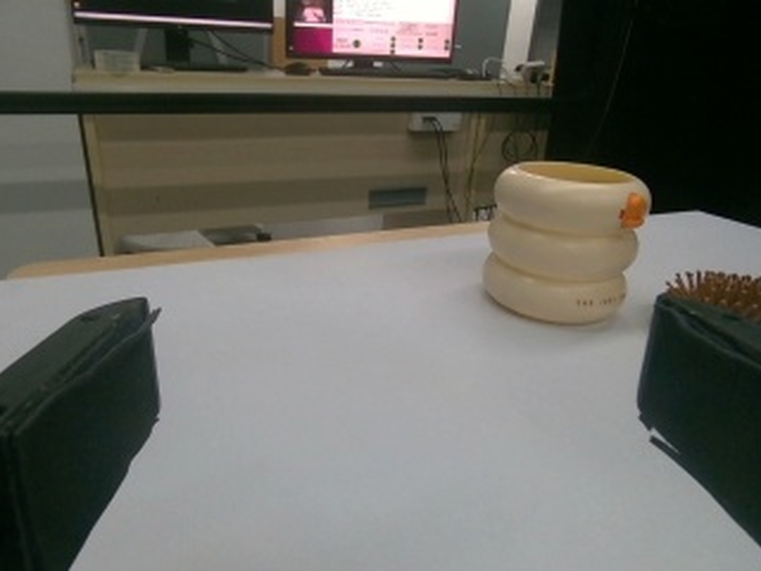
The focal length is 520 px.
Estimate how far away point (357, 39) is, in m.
1.771
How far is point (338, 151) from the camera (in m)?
1.561
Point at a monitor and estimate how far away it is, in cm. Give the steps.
Position in the image: (367, 32)
Edge pixels: (286, 33), (453, 33)
Apparent span = 453 - 286 = 167 px
Real span ≈ 60.3 cm
Distance from the camera = focal length × real span / apparent span = 520 × 60.3 / 167 = 187.8 cm
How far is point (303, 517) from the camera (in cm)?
20.1
